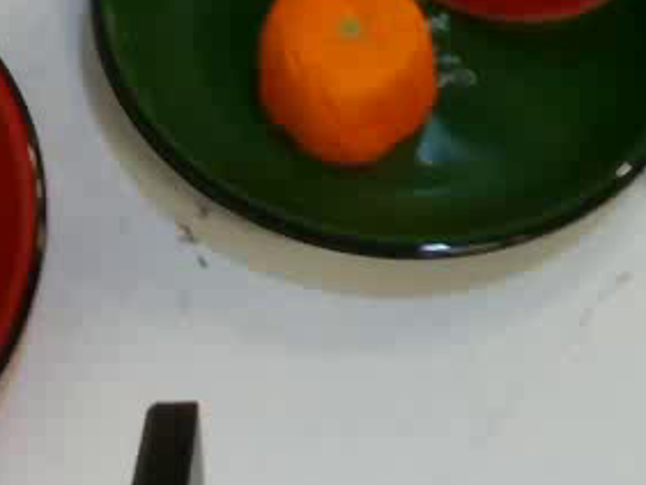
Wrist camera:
1. Is the green plate seen at (x=182, y=37) further away from the camera than the point at (x=17, y=276)? Reply YES or NO.
YES.
2. If you measured straight from the point at (x=111, y=460) to the green plate seen at (x=182, y=37) with a ruler, what would you get, in centimetres? A rough figure will do.
Roughly 16 centimeters.
3. How much distance separates the camera from the point at (x=111, y=460), in centimetres? A rough figure will do.
Roughly 45 centimeters.
4. How far is the point at (x=70, y=368) from me, looking through this camera, in centimetres? A rough figure will do.
Roughly 46 centimeters.
5. what's the real distance the point at (x=139, y=306) to the point at (x=486, y=359)
Use centimetres. A rough figure will do.
Roughly 12 centimeters.
6. Need depth of the point at (x=323, y=60) from the camera. Use centimetres. A rough figure will do.
Roughly 47 centimeters.
7. Depth to the point at (x=139, y=306), please. Use centimetres. A rough figure will do.
Roughly 48 centimeters.
